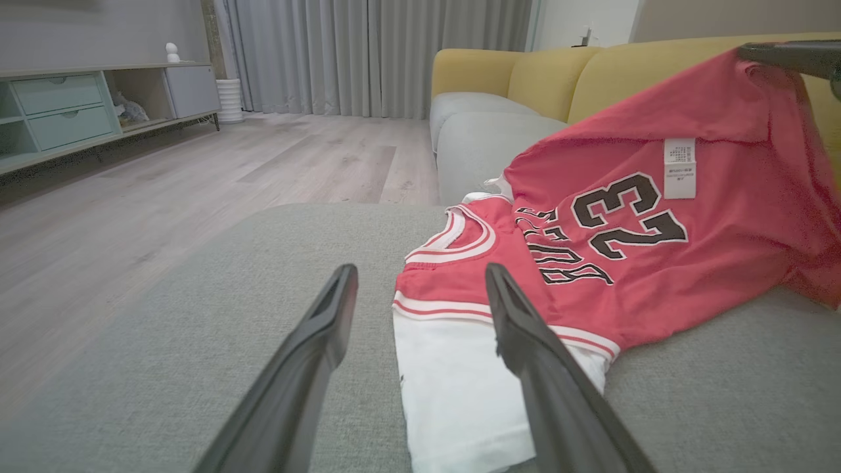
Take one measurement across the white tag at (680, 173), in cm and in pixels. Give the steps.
True size ≈ 5.8 cm
Edges: (680, 138), (680, 198)
Apparent size = 198 − 138 = 60 px
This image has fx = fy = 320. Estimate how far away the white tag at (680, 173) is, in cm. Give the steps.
Depth = focal length × true size ÷ apparent size = 320 × 5.8 ÷ 60 = 30.9 cm
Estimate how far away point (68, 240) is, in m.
1.021
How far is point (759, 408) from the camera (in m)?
0.185
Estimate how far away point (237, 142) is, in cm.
220.2
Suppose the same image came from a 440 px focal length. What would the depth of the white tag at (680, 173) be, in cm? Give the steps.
Depth = focal length × true size ÷ apparent size = 440 × 5.8 ÷ 60 = 42.5 cm
